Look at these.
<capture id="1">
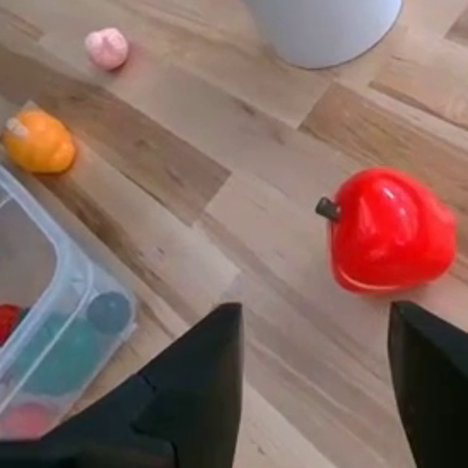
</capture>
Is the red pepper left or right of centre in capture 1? right
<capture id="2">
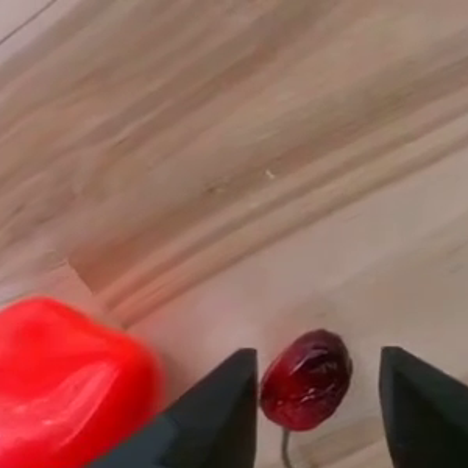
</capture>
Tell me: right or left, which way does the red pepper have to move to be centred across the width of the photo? right
